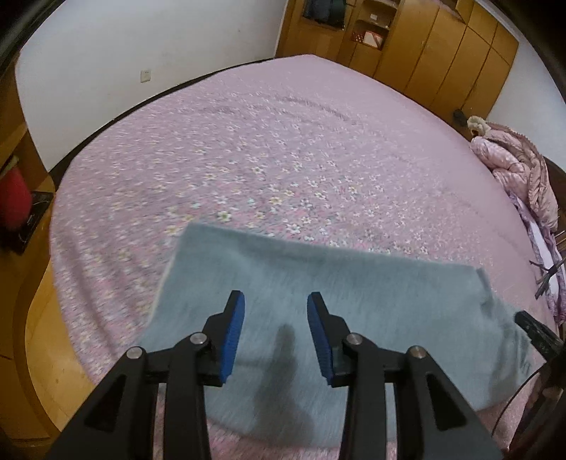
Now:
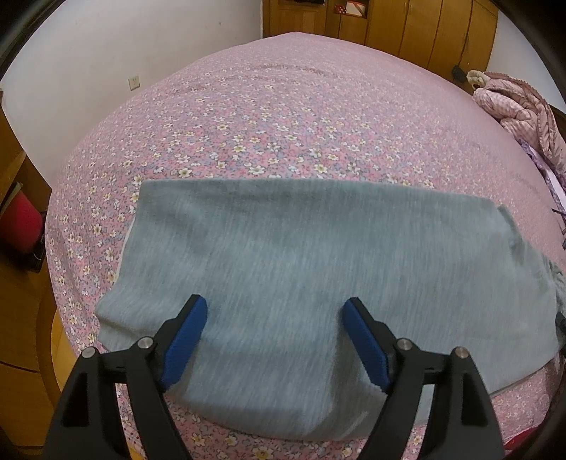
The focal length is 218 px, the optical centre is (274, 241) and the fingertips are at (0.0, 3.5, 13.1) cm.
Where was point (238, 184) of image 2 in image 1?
[284, 244]
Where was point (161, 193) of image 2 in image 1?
[208, 238]
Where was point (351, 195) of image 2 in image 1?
[369, 264]
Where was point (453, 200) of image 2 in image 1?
[442, 268]
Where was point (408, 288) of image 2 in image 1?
[401, 336]
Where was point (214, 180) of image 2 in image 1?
[260, 235]
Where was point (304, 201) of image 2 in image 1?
[334, 266]
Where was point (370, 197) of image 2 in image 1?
[382, 265]
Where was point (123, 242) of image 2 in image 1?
[160, 277]
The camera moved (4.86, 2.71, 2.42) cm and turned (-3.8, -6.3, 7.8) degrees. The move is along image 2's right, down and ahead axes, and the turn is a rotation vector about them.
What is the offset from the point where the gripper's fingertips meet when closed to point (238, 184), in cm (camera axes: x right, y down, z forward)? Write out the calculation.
In image 1: (284, 244)
Lens distortion: small
Corrected for the turn = (284, 244) rotated by (3.8, 6.3, -7.8) degrees = (308, 226)
Disparity in x = 308 - 238 = 70 px
Pixels from centre = 308 - 274 = 34 px
Depth = (focal length · move right - pixels from centre · move ahead) / disparity = (218 · 4.86 - 34 · 2.42) / 70 = (1059.48 - 82.28) / 70 = 977.2 / 70 = 14.0 cm
Right of the camera ≈ -2.4 cm
Down from the camera ≈ -3.8 cm
Offset = (right, down, depth) - fingertips = (-2.4, -3.8, 14.0) - (0.0, 3.5, 13.1) = (-2.4, -7.3, 0.9) cm
Would closing now pinch that exact spot? no
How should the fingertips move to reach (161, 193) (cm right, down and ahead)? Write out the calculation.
In image 1: (208, 238)
Lens distortion: too large to triangulate
Depth by eye ≈ 14.4 cm
Right of the camera ≈ -8.4 cm
Down from the camera ≈ -3.5 cm
Offset = (right, down, depth) - fingertips = (-8.4, -3.5, 14.4) - (0.0, 3.5, 13.1) = (-8.4, -7.0, 1.3) cm
Would closing now pinch that exact spot? no
